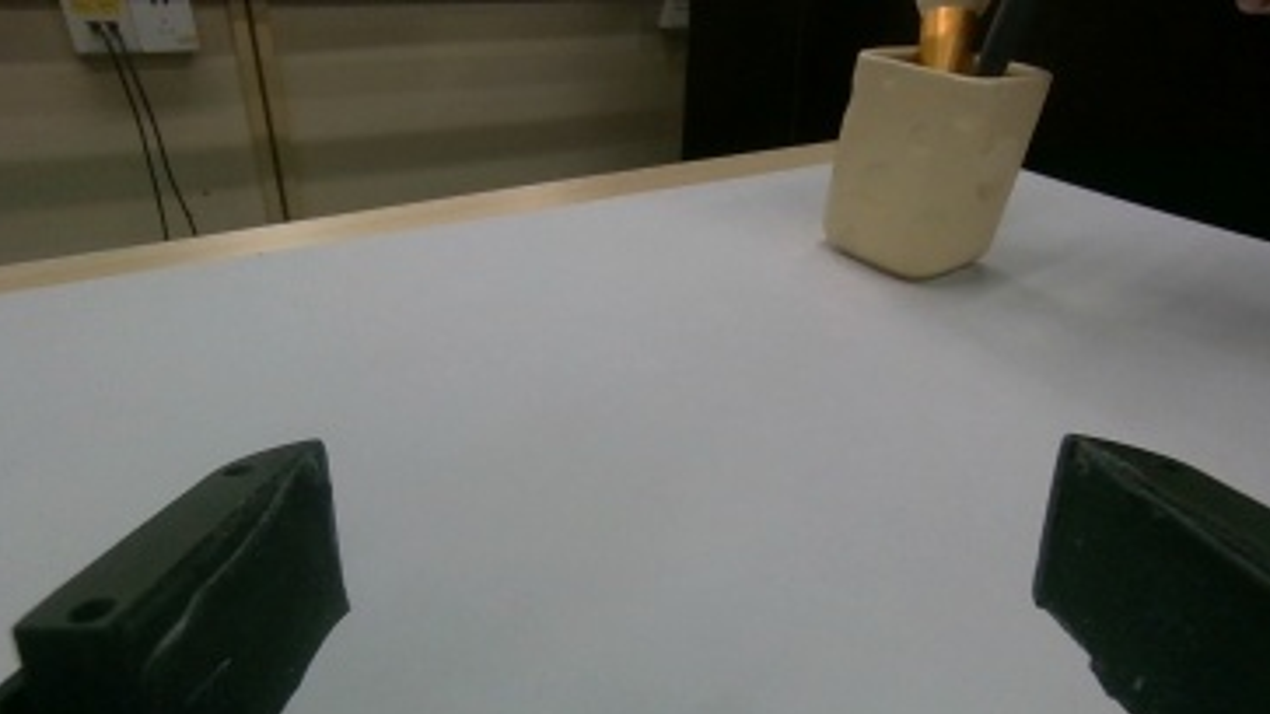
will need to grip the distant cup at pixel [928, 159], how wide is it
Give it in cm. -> 9.7 cm
